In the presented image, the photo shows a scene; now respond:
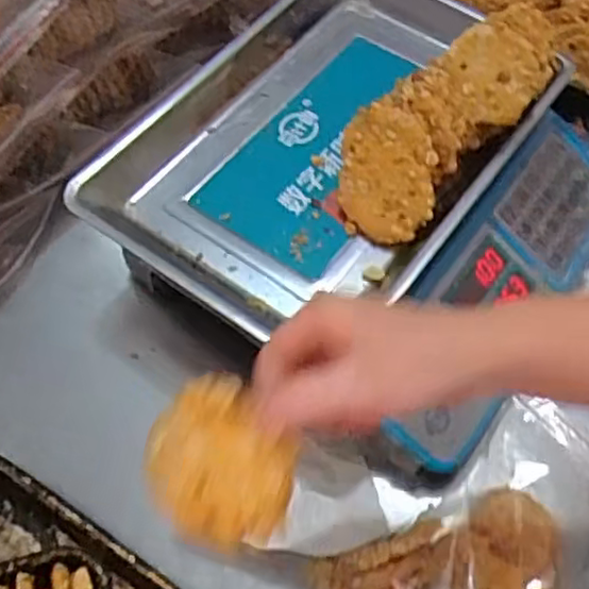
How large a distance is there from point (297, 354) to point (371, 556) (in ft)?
0.681

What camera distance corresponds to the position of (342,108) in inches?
23.92

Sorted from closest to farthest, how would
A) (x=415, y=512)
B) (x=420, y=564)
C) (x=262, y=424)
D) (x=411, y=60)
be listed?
(x=262, y=424) < (x=420, y=564) < (x=415, y=512) < (x=411, y=60)

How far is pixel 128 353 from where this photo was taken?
645 mm

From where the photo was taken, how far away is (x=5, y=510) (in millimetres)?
593

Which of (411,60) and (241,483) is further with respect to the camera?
(411,60)

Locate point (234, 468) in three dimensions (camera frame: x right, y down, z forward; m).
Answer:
(-0.028, 0.085, 0.359)

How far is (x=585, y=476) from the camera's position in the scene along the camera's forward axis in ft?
1.770

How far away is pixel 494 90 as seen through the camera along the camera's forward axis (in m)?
0.529

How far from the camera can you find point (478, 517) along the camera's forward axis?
0.519m

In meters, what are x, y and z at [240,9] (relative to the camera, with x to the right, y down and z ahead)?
(-0.059, -0.317, 0.769)

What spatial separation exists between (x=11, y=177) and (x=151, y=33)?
199mm

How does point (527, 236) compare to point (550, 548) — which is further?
point (527, 236)

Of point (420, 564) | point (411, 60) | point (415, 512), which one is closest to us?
point (420, 564)

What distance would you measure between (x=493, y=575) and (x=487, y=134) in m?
0.334

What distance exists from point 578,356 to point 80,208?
0.383 metres

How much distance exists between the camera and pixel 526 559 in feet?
1.650

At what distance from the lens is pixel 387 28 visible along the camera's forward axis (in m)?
0.662

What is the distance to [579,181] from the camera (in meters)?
0.613

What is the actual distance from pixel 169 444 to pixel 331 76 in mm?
385

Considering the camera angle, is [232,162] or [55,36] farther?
[55,36]

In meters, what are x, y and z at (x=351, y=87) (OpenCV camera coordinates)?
(0.052, -0.187, 0.621)

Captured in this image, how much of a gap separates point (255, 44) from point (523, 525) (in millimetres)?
463
